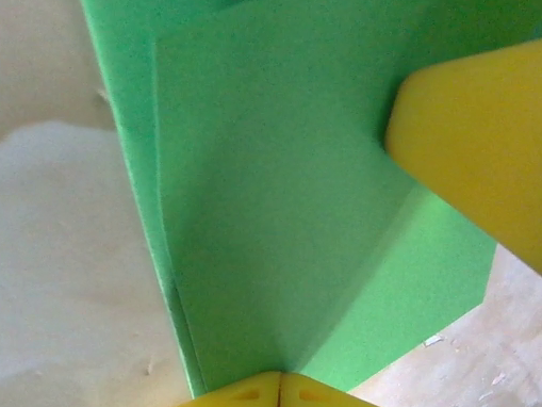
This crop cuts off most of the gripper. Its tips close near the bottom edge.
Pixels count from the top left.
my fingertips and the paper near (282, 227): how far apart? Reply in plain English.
Straight-line range from the fingertips to the paper near (282, 227): 4 centimeters.

